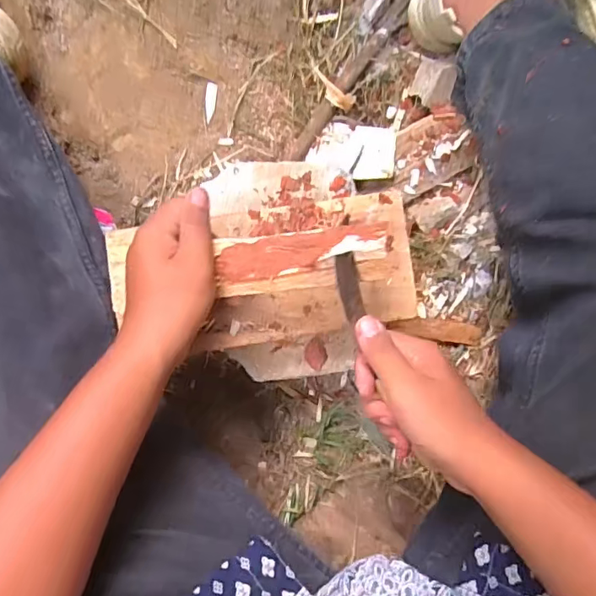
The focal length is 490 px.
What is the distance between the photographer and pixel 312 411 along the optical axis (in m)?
0.56

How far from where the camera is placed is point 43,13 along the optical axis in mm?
546

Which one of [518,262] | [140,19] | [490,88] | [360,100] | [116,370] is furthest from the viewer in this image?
[360,100]

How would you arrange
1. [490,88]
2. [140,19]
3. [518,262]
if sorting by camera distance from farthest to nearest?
1. [140,19]
2. [490,88]
3. [518,262]

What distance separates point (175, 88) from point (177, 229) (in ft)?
0.88

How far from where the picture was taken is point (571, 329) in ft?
1.22

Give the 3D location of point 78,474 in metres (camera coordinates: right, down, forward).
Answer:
(-0.130, 0.105, 0.291)

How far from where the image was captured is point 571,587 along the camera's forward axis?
0.28 metres

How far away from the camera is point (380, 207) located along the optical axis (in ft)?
1.46

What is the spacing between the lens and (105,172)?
1.882 feet

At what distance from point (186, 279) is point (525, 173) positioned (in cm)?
29.9

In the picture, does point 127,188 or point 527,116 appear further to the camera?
point 127,188

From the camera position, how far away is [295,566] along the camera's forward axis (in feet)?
1.23

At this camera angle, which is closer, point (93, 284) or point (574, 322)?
point (574, 322)

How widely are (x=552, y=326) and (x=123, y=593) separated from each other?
368 mm

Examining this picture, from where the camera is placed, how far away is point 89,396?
317mm

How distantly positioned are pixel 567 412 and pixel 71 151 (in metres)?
0.56

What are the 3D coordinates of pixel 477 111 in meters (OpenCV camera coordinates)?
(0.182, -0.189, 0.500)

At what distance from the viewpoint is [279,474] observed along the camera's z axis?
0.56m

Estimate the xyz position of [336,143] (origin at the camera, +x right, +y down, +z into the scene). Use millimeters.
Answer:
(45, -182, 584)

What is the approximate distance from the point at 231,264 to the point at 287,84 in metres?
0.31

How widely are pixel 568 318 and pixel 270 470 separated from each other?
0.35m

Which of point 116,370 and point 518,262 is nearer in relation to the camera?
point 116,370
